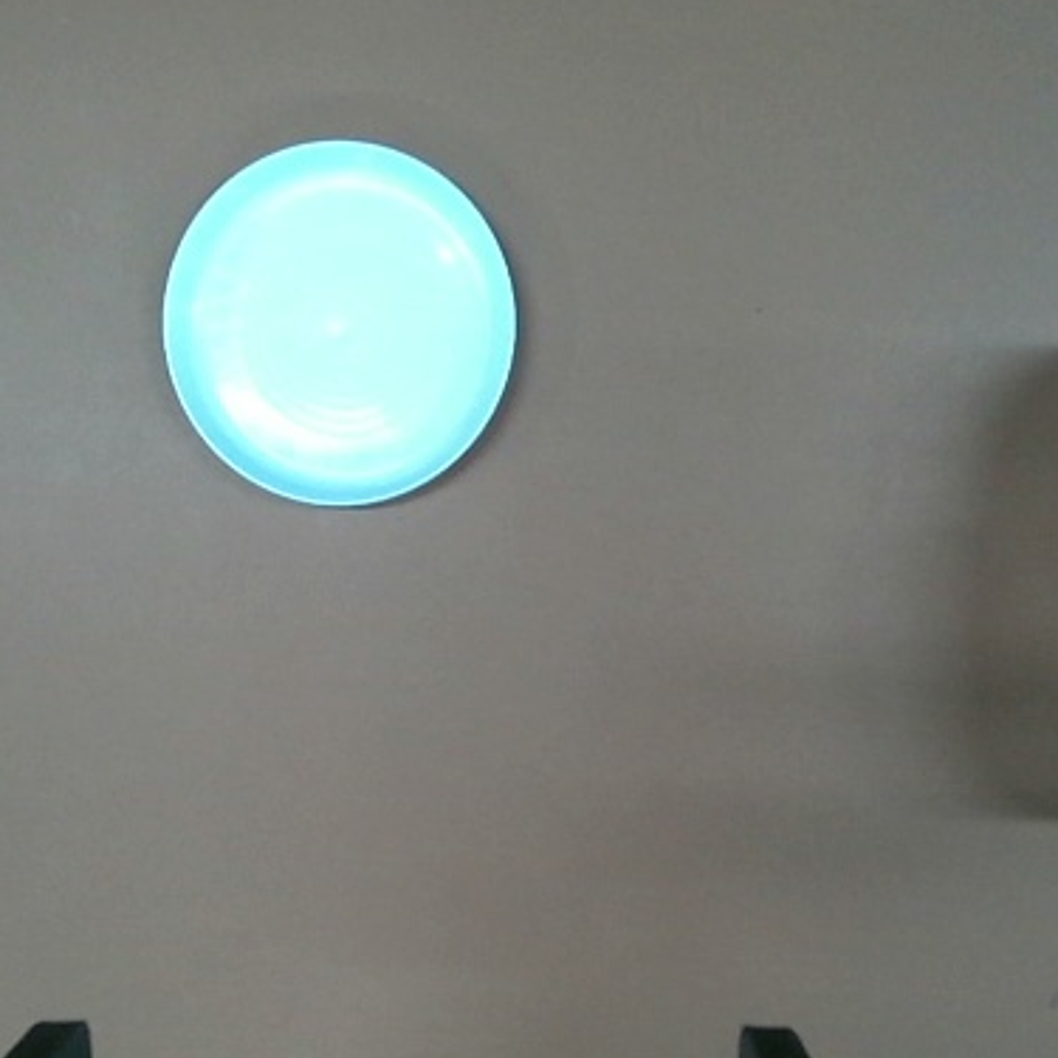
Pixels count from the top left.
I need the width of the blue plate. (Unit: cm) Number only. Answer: 18.5
